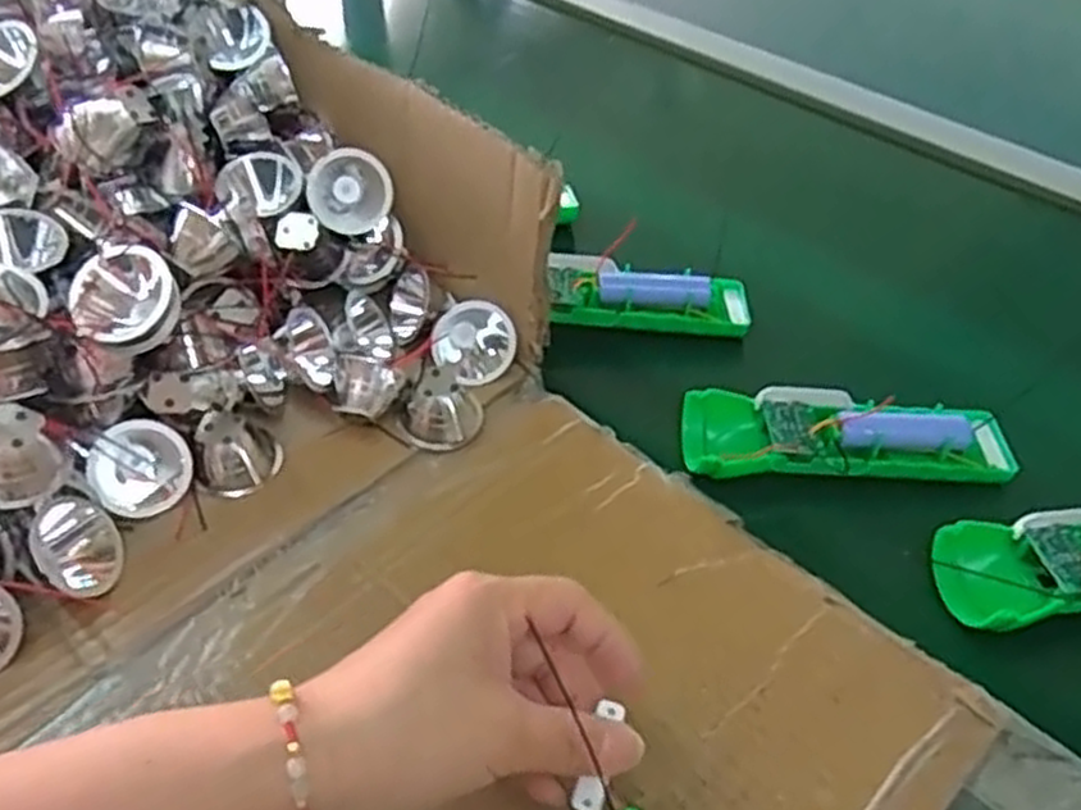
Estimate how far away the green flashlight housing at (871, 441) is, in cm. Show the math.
Endpoints: (681, 430), (1006, 439)
Actual span ~ 16.3 cm
Apparent span = sqrt((1006 - 681)**2 + (439 - 430)**2) = 325 px
Focal length ~ 960 px
Distance = focal length * actual span / apparent span = 960 * 16.3 / 325 = 48.1 cm
